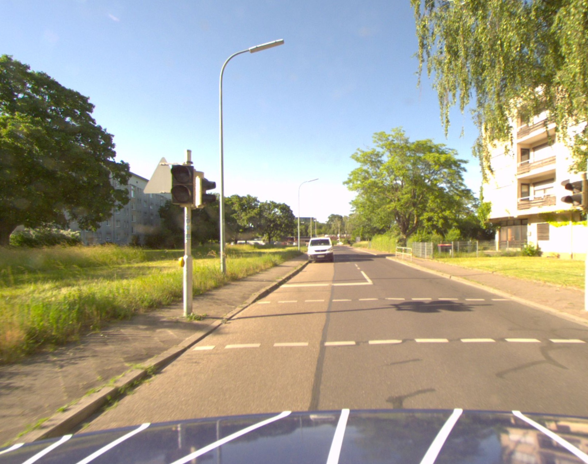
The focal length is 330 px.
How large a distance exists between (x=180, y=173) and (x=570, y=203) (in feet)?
26.9

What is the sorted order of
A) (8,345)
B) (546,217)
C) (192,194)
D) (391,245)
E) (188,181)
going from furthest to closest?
1. (391,245)
2. (546,217)
3. (192,194)
4. (188,181)
5. (8,345)

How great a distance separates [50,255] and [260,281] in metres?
10.9

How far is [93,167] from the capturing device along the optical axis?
29222 millimetres

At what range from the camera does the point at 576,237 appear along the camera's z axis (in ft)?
64.1

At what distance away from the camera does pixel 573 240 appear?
64.8 ft

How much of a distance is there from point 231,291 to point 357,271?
8.63m

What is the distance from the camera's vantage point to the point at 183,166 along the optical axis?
273 inches

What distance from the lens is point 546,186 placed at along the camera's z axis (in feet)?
73.1

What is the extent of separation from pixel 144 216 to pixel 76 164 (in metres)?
59.5

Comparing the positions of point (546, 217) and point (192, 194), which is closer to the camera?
point (192, 194)

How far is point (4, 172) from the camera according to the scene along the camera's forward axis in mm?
25137

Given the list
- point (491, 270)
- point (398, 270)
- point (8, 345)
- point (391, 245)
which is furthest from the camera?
point (391, 245)

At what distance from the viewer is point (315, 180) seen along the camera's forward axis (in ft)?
131

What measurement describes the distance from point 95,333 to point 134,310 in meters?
1.41

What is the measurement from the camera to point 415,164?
33506mm

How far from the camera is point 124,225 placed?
7465cm

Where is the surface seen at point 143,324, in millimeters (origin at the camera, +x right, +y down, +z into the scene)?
(-2880, 1842, 7096)

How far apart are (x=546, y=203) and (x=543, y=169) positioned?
2440mm

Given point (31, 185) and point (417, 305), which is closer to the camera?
point (417, 305)

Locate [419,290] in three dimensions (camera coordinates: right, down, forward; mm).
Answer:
(4300, 1975, 10648)

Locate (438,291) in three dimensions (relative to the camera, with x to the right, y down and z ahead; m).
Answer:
(4.88, 1.99, 10.44)

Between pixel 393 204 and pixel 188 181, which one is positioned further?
pixel 393 204
